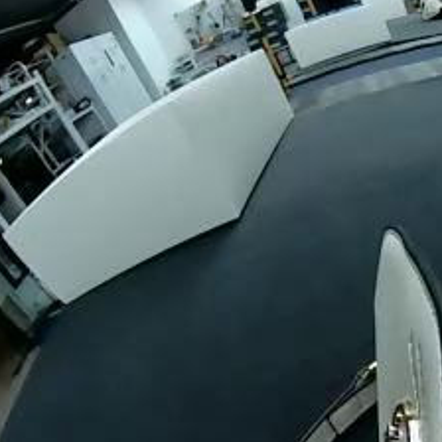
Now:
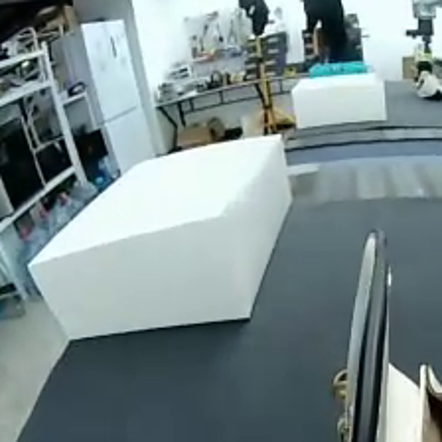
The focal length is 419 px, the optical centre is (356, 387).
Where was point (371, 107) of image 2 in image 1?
[374, 34]
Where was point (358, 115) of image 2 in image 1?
[361, 42]
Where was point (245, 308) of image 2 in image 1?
[233, 209]
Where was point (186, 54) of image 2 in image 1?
[185, 47]
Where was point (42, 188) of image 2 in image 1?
hidden
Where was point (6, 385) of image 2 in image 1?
hidden
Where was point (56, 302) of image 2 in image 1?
[42, 266]
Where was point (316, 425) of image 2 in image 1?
[315, 303]
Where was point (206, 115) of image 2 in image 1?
hidden
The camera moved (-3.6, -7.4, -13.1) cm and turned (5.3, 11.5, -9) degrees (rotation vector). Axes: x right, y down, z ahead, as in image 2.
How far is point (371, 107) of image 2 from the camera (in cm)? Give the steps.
In image 1: (374, 34)
Lens distortion: too large to triangulate
Depth: about 126.1 cm
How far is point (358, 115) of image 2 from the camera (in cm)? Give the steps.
In image 1: (361, 42)
Lens distortion: too large to triangulate
Depth: about 127.3 cm
